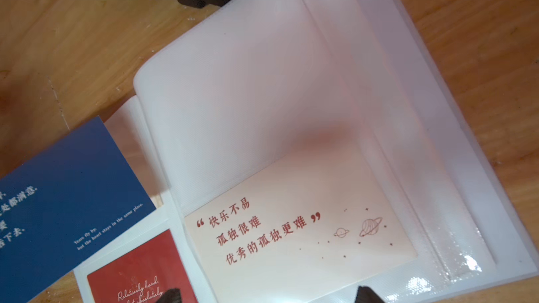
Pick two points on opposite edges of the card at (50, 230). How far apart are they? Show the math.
Physical size ≈ 10.2 cm
Edge pixels: (10, 173), (76, 266)
Apparent size = √((76 - 10)² + (266 - 173)²) = 114 px
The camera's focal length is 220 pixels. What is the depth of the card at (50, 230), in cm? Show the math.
Depth = focal length × physical size / apparent size = 220 × 10.2 / 114 = 19.7 cm
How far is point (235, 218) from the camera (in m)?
0.18
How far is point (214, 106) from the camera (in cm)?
18.9
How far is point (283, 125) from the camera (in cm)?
17.1
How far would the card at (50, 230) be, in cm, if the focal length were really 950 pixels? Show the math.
Depth = focal length × physical size / apparent size = 950 × 10.2 / 114 = 85.0 cm
